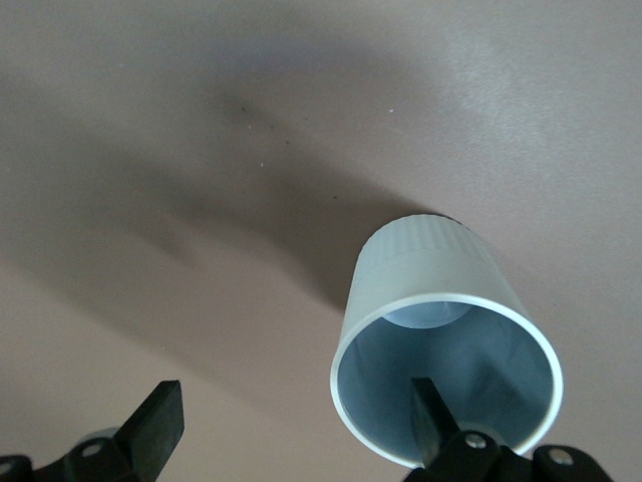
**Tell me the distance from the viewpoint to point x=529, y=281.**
~8.2 inches.

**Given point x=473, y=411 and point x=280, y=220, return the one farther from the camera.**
Point x=280, y=220.

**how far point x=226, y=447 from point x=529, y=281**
~9.7 inches.

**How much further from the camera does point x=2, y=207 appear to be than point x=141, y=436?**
~4.9 inches.

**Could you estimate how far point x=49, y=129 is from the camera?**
~8.4 inches.

